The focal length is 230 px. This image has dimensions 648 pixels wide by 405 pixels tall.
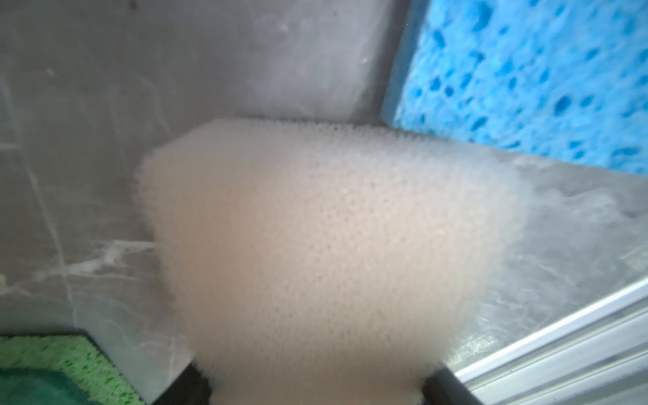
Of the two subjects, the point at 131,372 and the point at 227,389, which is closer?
the point at 227,389

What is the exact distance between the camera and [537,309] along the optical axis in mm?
93

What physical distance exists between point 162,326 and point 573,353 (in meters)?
0.191

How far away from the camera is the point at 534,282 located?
0.087m

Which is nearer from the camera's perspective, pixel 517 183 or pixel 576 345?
pixel 517 183

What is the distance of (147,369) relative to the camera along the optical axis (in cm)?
12.3

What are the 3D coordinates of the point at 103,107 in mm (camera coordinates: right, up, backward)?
(-62, 25, -66)

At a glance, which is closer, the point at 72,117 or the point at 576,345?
the point at 72,117

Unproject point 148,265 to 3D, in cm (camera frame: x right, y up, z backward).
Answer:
(-6.7, -2.5, -9.0)

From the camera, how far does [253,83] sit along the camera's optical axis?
0.061 metres

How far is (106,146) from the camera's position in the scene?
0.071 meters

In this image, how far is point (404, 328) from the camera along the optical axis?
0.236 ft

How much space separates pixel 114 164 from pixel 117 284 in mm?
53

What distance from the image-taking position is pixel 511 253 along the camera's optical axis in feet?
0.267

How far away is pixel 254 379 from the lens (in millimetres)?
72

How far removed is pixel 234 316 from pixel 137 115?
68 mm

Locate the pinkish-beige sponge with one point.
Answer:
(315, 245)

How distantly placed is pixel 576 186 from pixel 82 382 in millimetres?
207
